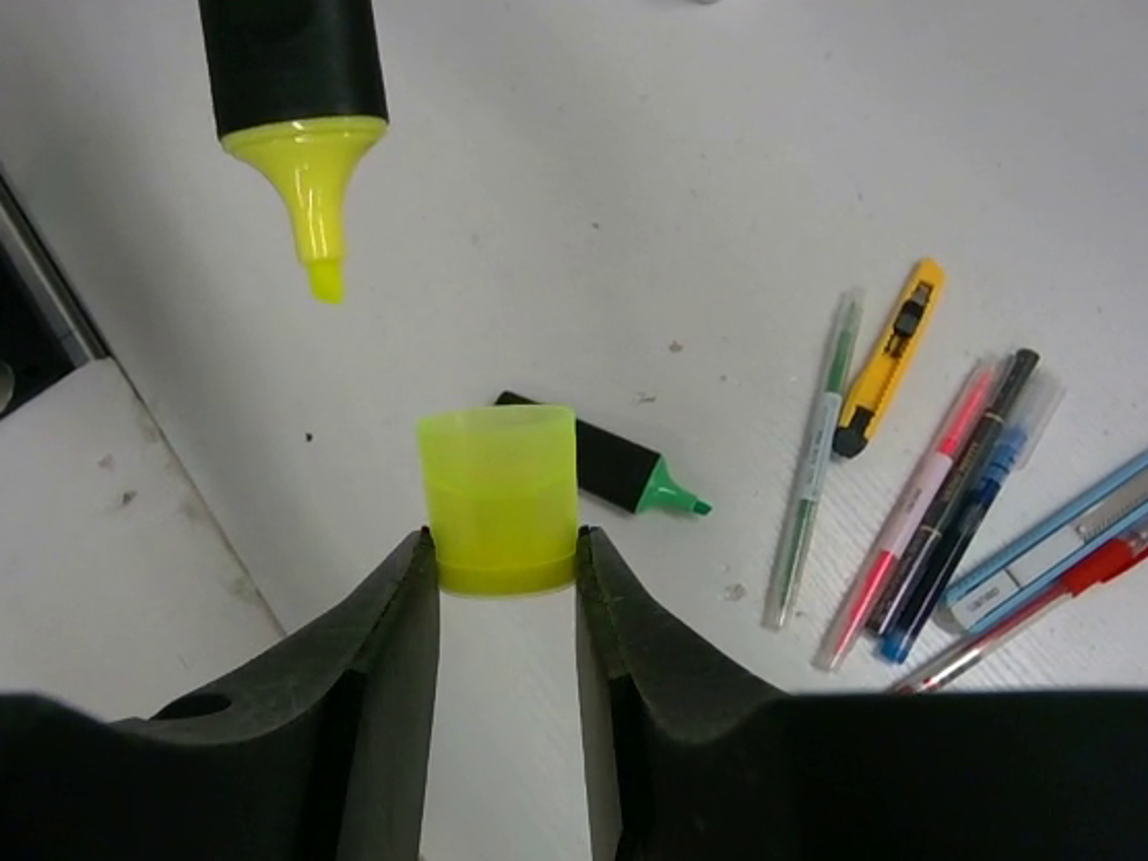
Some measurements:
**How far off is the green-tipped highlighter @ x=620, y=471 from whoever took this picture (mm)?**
333

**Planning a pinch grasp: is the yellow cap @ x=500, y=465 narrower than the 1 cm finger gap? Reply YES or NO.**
NO.

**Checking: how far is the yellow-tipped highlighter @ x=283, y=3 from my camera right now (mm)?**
121

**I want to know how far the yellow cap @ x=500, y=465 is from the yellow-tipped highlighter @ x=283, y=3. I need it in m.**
0.077

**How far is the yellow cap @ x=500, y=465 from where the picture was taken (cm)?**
13.2

